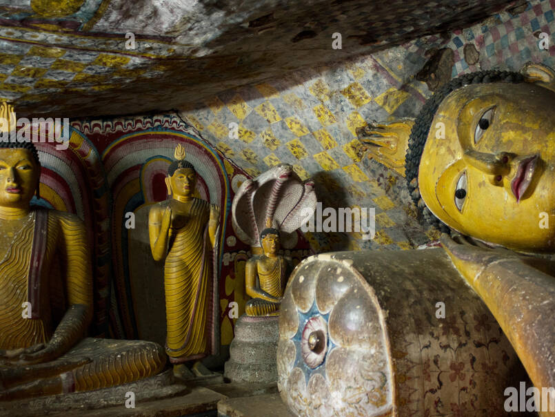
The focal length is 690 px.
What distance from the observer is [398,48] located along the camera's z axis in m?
3.94

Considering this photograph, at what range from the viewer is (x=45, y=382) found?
373 cm

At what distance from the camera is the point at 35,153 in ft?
13.7

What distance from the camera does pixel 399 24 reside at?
11.8ft

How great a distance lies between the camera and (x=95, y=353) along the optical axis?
156 inches

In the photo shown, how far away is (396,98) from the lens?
164 inches

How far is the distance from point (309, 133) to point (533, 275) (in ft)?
9.49

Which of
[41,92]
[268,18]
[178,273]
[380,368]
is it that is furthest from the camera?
[178,273]

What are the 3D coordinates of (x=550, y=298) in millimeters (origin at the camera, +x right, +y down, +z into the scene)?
(828, 272, 2030)

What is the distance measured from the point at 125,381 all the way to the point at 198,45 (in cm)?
185

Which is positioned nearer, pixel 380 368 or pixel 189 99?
pixel 380 368

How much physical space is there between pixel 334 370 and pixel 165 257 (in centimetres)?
256

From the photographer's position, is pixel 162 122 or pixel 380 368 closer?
pixel 380 368

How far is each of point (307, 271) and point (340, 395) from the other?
0.56 metres

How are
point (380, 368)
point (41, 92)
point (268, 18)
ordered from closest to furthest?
point (380, 368) < point (268, 18) < point (41, 92)

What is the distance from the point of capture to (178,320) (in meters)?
4.88

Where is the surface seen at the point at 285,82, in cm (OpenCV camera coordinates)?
(6, -83, 466)

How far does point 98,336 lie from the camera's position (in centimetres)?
500

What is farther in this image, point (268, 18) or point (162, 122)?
point (162, 122)

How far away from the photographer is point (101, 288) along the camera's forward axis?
5.07 m

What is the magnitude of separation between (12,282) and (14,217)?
1.27ft

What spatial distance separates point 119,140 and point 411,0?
276 cm

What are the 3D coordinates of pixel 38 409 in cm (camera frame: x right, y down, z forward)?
(-122, 103, 360)
